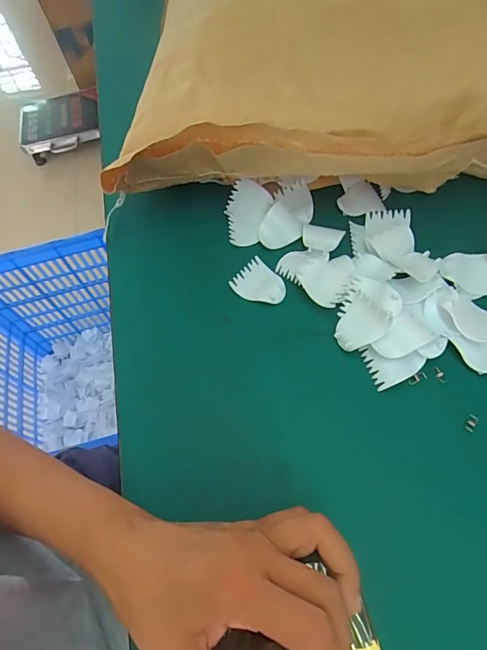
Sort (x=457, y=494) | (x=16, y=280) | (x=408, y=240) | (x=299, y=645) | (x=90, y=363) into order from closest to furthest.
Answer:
(x=299, y=645)
(x=457, y=494)
(x=408, y=240)
(x=16, y=280)
(x=90, y=363)

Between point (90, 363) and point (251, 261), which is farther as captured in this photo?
point (90, 363)

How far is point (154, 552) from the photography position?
9.12 inches

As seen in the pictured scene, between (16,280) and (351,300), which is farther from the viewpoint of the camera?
(16,280)

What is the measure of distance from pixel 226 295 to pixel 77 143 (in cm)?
136.9

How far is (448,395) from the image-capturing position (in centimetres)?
31.0

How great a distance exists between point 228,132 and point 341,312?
0.577 feet

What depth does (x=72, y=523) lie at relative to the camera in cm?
24.5

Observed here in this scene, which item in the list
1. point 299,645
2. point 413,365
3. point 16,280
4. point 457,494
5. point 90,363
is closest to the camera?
point 299,645

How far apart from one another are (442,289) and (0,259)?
2.746 feet

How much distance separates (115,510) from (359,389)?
0.646 feet

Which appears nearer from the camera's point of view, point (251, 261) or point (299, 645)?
point (299, 645)

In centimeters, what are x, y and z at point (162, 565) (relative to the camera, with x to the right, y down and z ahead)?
(-4.5, 13.3, 22.4)

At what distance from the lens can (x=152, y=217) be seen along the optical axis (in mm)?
406

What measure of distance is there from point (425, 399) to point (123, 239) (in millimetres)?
311

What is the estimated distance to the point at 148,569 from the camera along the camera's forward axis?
0.225m

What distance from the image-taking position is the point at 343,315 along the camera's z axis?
1.111 ft

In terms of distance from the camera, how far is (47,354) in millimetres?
1110

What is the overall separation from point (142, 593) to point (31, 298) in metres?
0.889

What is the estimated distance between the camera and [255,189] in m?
0.404

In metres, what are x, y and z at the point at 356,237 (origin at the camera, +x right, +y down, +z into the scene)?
(0.107, -0.083, 0.384)

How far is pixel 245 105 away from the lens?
37.2cm

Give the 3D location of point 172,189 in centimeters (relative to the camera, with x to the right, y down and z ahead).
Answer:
(-7.4, -13.9, 41.7)
